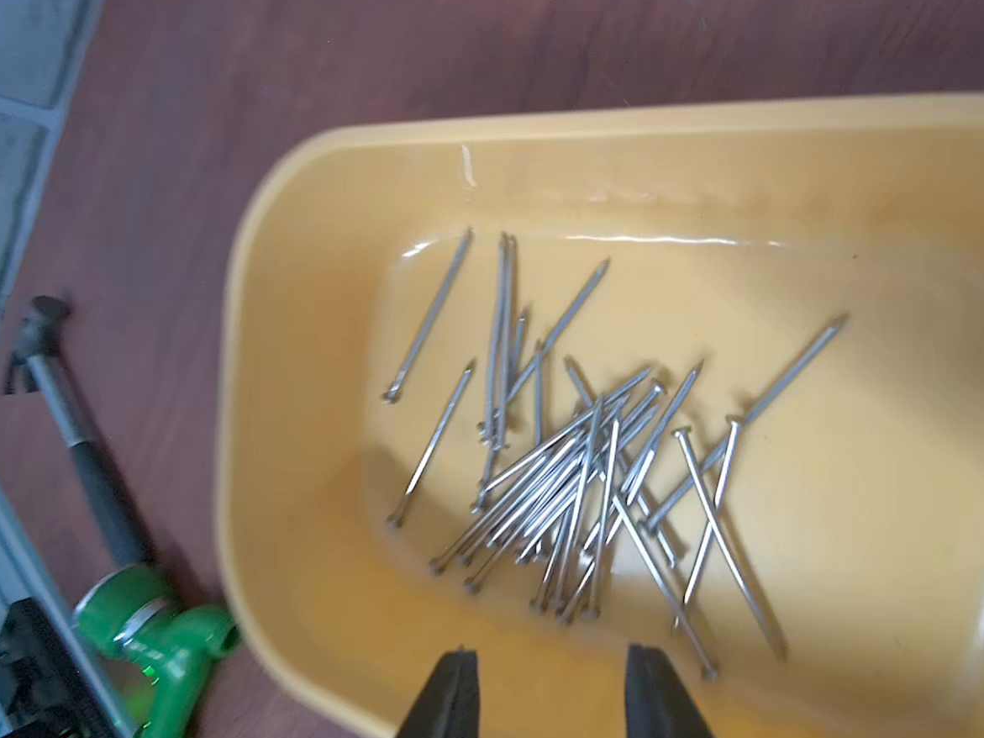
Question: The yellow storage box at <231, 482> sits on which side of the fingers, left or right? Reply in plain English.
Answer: Left, as far as I can tell.

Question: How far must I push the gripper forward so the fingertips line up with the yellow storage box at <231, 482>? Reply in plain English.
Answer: 8.9 centimetres from the fingertips.

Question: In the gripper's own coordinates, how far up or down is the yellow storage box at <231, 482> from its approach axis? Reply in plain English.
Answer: Go 2.9 centimetres down.

